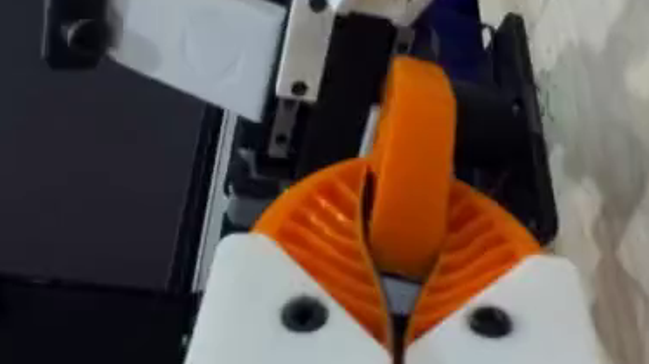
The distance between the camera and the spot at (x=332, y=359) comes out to 129mm.
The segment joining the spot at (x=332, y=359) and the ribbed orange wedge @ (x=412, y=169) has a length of 61mm.
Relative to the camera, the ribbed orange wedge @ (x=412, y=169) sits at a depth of 171mm.
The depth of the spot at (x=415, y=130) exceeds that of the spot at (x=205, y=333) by 38mm.
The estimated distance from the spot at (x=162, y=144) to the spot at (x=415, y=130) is 2250mm.
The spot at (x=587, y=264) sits 365mm from the camera.
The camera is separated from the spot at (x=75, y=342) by 1863mm.
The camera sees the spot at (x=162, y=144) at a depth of 2338mm.
